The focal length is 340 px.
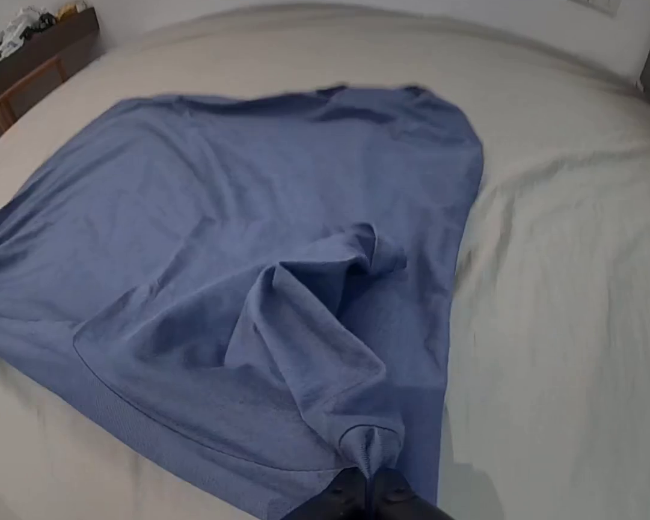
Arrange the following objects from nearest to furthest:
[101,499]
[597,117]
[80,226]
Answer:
[101,499] < [80,226] < [597,117]

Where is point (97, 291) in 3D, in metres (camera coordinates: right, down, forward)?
(-0.212, 0.018, 0.275)

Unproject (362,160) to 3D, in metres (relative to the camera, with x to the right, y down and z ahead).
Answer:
(0.039, -0.110, 0.367)

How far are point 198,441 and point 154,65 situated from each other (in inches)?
36.74

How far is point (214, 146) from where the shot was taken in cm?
41.2

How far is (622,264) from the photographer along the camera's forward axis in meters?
0.267

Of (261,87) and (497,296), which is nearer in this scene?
(497,296)

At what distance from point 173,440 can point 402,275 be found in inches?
8.04

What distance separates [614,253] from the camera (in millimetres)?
276

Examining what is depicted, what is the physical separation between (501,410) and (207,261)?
257mm

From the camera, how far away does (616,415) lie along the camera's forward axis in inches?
6.92

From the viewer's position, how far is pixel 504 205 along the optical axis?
0.319 m

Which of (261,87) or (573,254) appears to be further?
(261,87)

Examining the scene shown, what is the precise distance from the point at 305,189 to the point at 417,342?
0.190m

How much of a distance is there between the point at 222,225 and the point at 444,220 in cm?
20.4

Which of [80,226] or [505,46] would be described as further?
[505,46]

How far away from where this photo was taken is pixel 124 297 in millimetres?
260

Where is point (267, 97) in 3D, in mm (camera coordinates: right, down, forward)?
(-89, -244, 477)

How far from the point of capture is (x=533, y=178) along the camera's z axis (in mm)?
350

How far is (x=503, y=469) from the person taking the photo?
16.9cm

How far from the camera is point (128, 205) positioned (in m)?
0.356

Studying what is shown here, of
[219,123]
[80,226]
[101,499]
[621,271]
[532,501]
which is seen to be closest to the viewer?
[532,501]

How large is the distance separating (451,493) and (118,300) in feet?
0.958
